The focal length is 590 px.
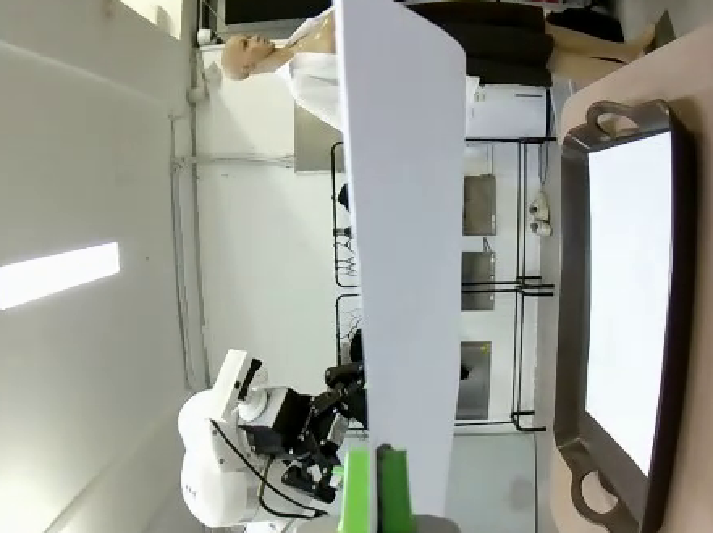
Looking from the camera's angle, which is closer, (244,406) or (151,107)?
(244,406)

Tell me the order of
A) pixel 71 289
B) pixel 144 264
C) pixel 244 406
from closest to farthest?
pixel 244 406 < pixel 71 289 < pixel 144 264

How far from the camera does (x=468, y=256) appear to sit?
4.812 m

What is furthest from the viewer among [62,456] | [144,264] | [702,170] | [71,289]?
[144,264]

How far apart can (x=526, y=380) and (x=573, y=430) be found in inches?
178.04

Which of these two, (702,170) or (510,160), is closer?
(702,170)

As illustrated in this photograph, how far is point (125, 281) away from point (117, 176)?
2.183 ft

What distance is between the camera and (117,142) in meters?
3.364

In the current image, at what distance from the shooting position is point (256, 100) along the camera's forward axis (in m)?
4.658

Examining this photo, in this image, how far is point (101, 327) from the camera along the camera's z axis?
3.160 metres

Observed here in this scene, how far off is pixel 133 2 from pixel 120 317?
2.600 metres

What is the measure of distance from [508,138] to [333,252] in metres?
1.665

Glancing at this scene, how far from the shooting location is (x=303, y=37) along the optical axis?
7.109 feet

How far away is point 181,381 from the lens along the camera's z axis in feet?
14.738

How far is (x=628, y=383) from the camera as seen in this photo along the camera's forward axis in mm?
510

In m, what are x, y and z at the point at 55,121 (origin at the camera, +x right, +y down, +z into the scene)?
(-1.521, -0.753, 2.635)

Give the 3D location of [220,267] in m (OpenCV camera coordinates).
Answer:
(-1.143, -0.001, 4.835)

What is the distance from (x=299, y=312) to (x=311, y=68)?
2.969 meters

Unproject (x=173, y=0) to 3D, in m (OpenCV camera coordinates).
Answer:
(-1.448, -2.126, 4.163)

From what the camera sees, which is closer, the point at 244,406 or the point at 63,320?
the point at 244,406

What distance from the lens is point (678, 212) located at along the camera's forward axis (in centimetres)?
37.9

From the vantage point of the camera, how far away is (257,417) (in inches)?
23.47

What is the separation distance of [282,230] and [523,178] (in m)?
2.026
